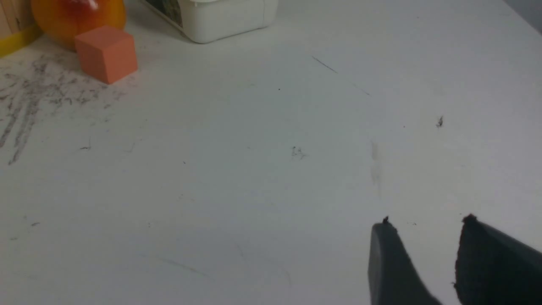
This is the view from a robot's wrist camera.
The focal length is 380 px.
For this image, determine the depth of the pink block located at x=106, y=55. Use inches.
The pink block located at x=106, y=55 sits about 12.7 inches away.
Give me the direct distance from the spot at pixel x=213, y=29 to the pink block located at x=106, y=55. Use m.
Roughly 0.121 metres.
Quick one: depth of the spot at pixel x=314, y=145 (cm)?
Depth: 32.1 centimetres.
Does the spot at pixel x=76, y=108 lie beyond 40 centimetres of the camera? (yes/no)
No
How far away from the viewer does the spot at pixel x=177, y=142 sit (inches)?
12.1 inches or so.
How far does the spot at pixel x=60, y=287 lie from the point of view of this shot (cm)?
The spot at pixel x=60, y=287 sits about 21.4 centimetres away.
